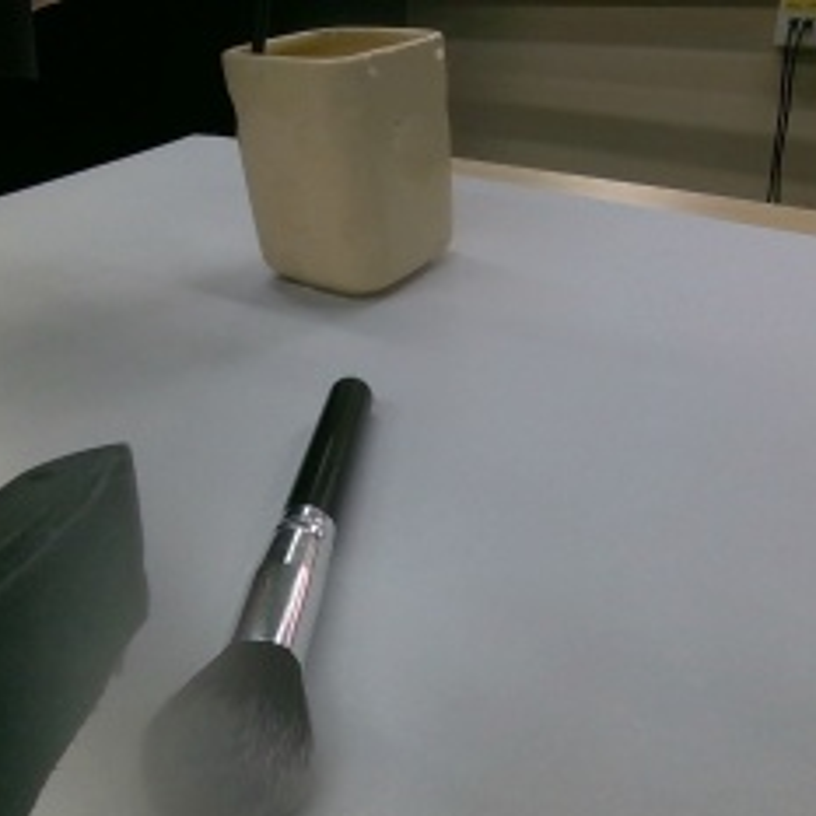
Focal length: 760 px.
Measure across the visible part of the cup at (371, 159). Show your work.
Real span ≈ 9.7 cm
Edges: (243, 168), (449, 154)
Apparent span = √((449 − 243)² + (168 − 154)²) = 206 px
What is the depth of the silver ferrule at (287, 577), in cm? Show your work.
Real span ≈ 1.7 cm
Edges: (260, 568), (320, 588)
Apparent span = √((320 − 260)² + (588 − 568)²) = 63 px
Depth = focal length × real span / apparent span = 760 × 1.7 / 63 = 20.5 cm
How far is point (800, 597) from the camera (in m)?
0.20
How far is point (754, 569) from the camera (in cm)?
20.9
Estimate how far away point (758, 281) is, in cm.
35.6
